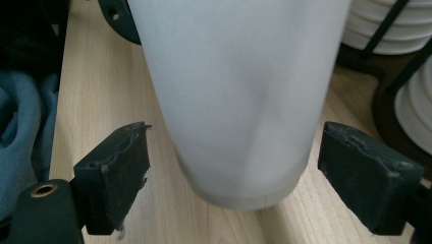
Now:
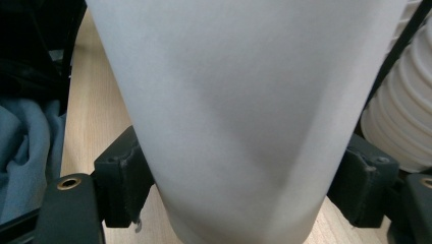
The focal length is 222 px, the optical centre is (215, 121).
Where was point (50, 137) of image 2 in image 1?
[42, 114]
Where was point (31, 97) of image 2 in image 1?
[24, 69]
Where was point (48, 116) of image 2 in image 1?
[42, 92]
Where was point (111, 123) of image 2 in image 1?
[107, 98]
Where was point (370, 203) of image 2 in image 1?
on the gripper
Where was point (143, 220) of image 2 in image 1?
[141, 207]
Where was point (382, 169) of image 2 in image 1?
on the gripper
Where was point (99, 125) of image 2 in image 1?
[94, 101]
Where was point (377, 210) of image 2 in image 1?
on the gripper
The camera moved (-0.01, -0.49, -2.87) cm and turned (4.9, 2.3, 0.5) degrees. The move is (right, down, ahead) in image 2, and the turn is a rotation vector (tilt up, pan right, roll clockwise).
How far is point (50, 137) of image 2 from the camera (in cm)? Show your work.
In image 1: (42, 114)
Lens distortion: small
Corrected for the turn = (42, 114) rotated by (-4.9, -2.3, -0.5) degrees = (27, 135)
Shift in x = 27 - 50 = -23 px
Pixels from centre = 27 - 215 = -188 px
Depth = (focal length * move right - pixels from centre * move ahead) / shift = (222 * (-0.01) - (-188) * (-2.87)) / (-23) = (-2.22 - 539.56) / (-23) = -541.78 / (-23) = 23.6 cm
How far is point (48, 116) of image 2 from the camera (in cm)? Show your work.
In image 1: (42, 92)
Lens distortion: small
Corrected for the turn = (42, 92) rotated by (-4.9, -2.3, -0.5) degrees = (28, 112)
Shift in x = 28 - 48 = -20 px
Pixels from centre = 28 - 215 = -187 px
Depth = (focal length * move right - pixels from centre * move ahead) / shift = (222 * (-0.01) - (-187) * (-2.87)) / (-20) = (-2.22 - 536.69) / (-20) = -538.91 / (-20) = 26.9 cm
